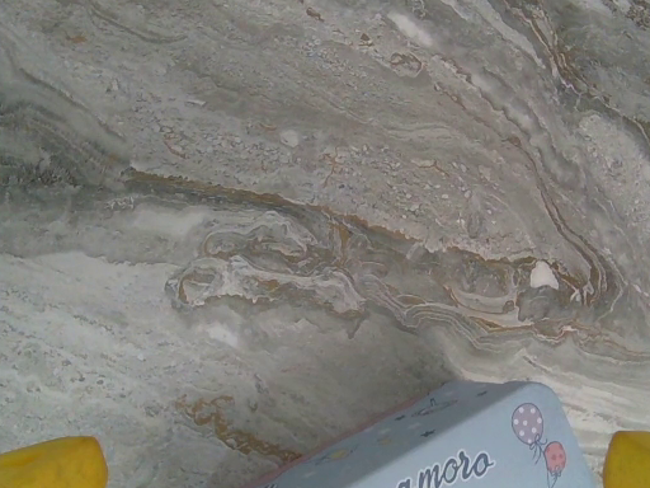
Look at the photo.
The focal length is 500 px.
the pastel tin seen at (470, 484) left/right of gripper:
right
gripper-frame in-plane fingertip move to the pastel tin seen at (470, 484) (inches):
right 1.9, down 3.6
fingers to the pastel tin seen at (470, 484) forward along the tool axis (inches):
3.0
